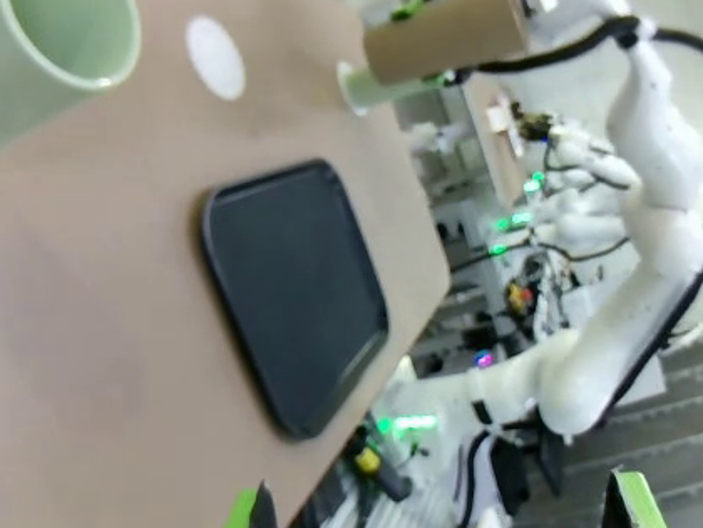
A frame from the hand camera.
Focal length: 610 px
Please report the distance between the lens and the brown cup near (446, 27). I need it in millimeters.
It's about 558 mm away.
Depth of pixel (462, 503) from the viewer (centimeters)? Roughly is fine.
Roughly 131 cm from the viewpoint.
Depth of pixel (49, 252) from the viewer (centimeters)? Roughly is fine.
Roughly 38 cm from the viewpoint.
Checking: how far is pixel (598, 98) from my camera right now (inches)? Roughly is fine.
Its depth is about 192 in.
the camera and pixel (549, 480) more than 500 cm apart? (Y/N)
N
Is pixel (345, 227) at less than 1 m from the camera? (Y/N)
Y
